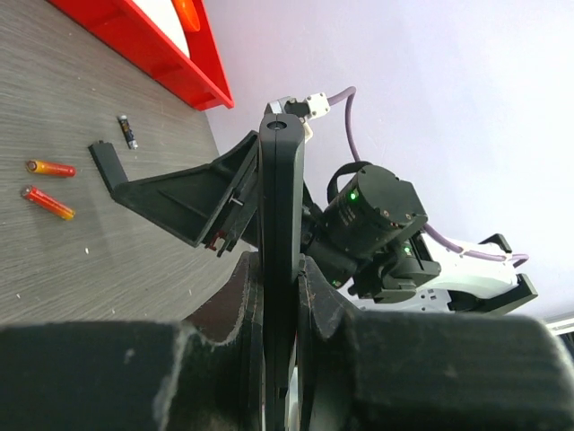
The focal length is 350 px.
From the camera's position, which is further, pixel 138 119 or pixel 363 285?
pixel 138 119

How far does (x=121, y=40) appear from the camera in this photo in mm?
459

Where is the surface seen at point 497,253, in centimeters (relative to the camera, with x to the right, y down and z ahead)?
(26.5, 4.6, 44.2)

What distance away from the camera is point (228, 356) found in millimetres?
47

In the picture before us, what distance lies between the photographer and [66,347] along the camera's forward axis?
3.2 centimetres

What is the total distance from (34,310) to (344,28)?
0.808 meters

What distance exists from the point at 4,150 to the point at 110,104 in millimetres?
188

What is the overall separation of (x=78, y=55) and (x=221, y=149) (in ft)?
1.518

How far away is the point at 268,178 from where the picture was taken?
10.0cm

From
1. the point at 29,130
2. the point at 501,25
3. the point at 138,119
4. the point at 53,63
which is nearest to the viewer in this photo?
the point at 29,130

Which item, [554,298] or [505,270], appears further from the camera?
[554,298]

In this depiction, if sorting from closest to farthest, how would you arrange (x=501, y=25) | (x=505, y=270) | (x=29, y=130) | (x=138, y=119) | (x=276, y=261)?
(x=276, y=261), (x=29, y=130), (x=505, y=270), (x=138, y=119), (x=501, y=25)

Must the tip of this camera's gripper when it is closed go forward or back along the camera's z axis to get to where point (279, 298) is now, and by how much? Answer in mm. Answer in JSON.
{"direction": "back", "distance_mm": 30}

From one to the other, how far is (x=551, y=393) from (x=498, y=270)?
1.521 ft

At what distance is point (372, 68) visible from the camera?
80.4cm

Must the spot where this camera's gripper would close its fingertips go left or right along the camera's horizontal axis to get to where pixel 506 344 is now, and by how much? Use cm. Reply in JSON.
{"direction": "right", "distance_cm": 2.4}

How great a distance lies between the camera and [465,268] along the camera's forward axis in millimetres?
393

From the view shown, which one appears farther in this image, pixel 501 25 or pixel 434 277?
pixel 501 25

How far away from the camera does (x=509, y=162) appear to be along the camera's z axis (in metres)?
0.789

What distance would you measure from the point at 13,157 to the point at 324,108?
0.846ft

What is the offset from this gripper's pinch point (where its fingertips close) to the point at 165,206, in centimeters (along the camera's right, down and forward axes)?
(-9.1, -2.6, 12.1)

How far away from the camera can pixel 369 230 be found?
10.51 inches

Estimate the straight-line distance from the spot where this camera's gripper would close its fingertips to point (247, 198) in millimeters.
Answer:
143

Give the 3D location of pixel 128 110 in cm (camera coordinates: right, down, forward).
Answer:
(-21.5, -14.4, 47.2)

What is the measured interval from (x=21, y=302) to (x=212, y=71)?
632 millimetres

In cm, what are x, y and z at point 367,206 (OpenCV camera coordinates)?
(5.7, -0.8, 25.4)

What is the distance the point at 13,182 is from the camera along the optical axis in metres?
0.268
